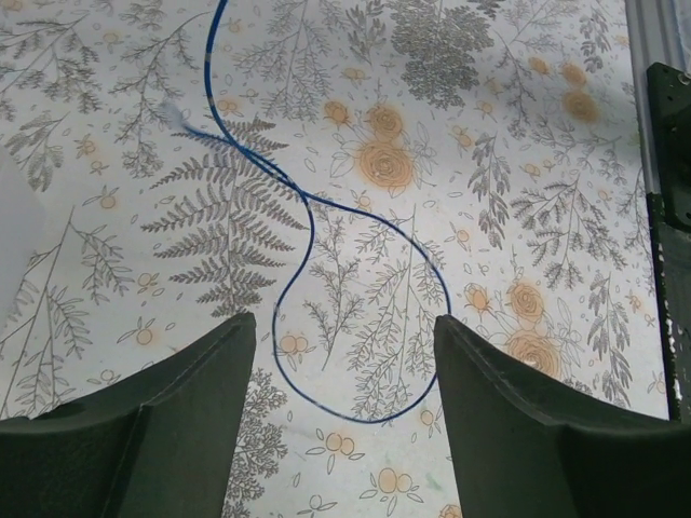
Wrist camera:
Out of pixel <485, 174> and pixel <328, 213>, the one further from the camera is pixel <485, 174>.
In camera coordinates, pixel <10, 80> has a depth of 301 mm.
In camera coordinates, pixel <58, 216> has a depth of 273 mm.
